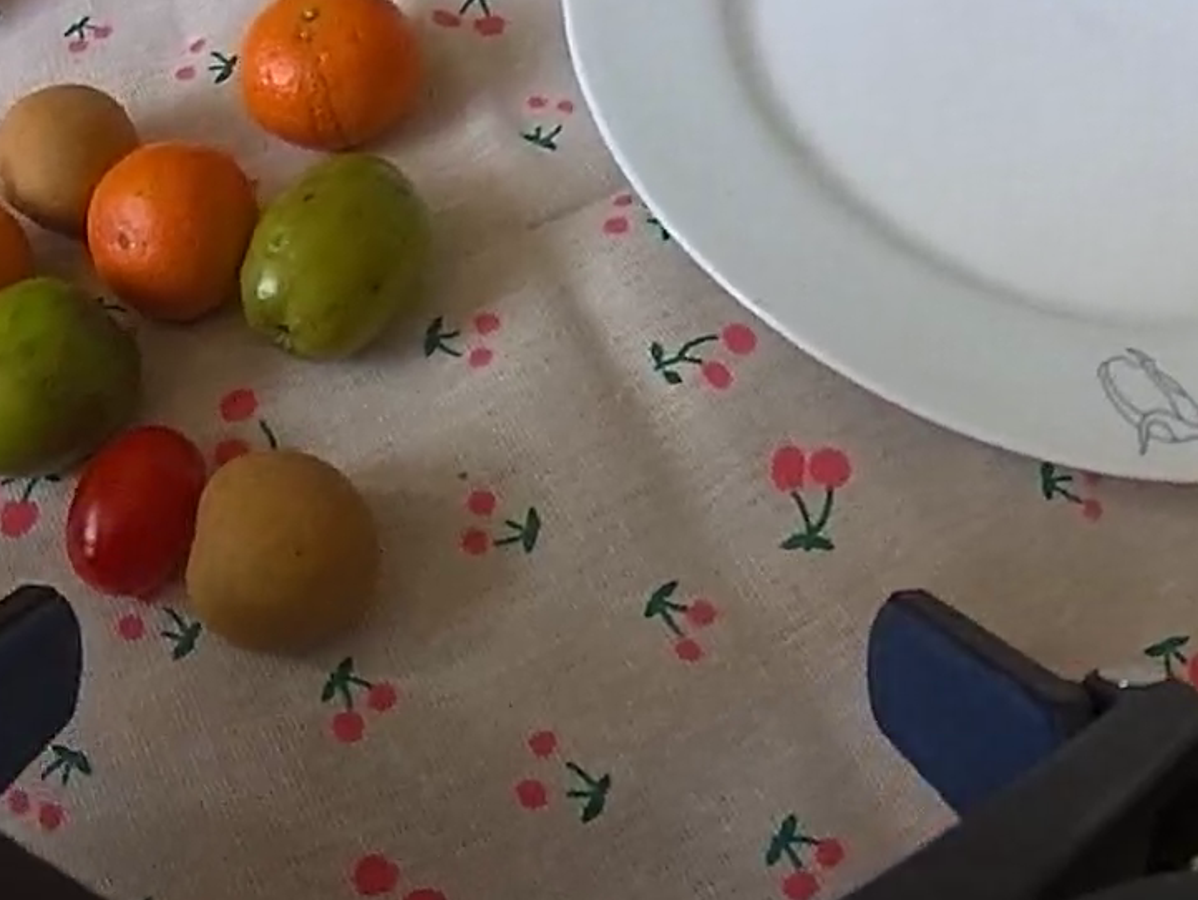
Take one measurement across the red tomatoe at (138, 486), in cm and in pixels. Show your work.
True size ≈ 2.6 cm
Opposite edges: (113, 596), (153, 426)
Size in pixels = √((153 - 113)² + (596 - 426)²) = 175 px
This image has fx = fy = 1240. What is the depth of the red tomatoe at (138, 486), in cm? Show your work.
Depth = focal length × true size / size in pixels = 1240 × 2.6 / 175 = 18.4 cm
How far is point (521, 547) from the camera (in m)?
0.182
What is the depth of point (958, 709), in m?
0.110
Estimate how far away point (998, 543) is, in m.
0.174
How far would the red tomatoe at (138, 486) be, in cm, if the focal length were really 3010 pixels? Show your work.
Depth = focal length × true size / size in pixels = 3010 × 2.6 / 175 = 44.7 cm
